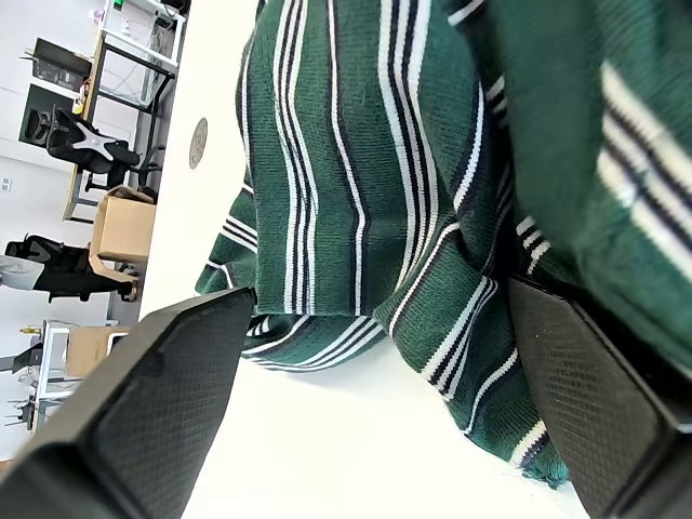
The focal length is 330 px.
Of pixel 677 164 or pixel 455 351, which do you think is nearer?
pixel 677 164

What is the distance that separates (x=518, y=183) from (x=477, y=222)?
0.045 ft

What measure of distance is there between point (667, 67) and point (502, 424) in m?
0.084

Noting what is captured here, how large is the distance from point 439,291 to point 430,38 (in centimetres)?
6.2

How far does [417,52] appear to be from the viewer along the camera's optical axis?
3.21 inches

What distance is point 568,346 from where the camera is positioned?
2.59 inches

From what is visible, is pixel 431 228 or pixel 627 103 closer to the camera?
pixel 627 103

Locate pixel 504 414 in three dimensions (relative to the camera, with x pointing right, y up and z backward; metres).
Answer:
(0.039, -0.036, -0.087)

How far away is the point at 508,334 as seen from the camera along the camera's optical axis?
9.0 centimetres

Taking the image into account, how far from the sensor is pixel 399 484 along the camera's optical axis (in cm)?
12.7

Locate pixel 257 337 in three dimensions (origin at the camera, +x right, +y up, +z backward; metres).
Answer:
(-0.042, -0.025, -0.138)

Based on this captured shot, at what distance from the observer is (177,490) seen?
65mm

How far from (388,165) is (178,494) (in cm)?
9.8

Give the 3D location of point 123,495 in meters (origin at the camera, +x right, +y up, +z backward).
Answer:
(-0.037, -0.035, -0.052)

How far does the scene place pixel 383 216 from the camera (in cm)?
10.5

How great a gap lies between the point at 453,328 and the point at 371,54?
0.078 meters

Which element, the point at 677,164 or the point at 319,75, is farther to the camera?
the point at 319,75

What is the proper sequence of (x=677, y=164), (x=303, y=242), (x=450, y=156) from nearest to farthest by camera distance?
1. (x=677, y=164)
2. (x=450, y=156)
3. (x=303, y=242)

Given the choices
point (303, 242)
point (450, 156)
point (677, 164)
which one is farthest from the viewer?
point (303, 242)

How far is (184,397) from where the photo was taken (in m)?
0.066

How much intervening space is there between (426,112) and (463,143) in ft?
0.040

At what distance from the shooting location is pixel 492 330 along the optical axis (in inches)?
3.59

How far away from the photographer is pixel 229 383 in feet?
0.276
